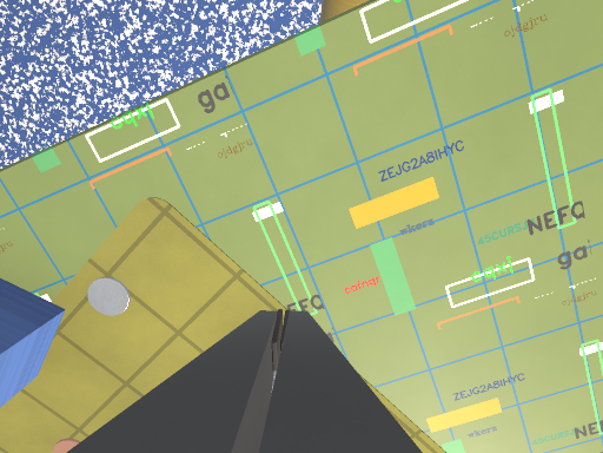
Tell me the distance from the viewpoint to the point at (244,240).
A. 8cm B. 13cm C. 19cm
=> C
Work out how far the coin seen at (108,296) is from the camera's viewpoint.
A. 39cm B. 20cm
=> B
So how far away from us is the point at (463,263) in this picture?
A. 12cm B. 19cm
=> B
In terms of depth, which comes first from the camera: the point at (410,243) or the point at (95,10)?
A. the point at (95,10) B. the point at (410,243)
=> B
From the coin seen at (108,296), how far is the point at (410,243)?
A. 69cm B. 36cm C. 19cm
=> C
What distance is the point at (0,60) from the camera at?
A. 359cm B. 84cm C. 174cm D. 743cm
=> B
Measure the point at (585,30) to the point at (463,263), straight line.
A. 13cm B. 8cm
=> A
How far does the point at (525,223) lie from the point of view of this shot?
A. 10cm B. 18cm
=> B
